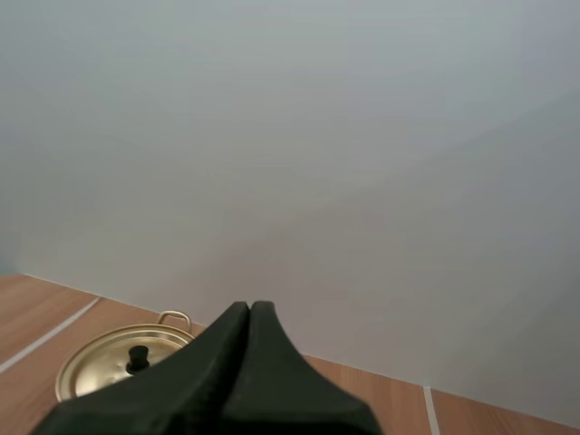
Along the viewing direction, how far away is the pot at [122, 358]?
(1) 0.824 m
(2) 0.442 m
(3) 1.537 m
2
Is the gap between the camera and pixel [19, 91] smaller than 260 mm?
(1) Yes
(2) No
2
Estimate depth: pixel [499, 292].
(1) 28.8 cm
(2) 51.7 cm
2
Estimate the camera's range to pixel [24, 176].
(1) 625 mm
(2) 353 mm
1
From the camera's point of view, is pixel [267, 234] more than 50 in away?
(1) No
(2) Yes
1
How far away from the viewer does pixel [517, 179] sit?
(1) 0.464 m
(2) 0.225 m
1
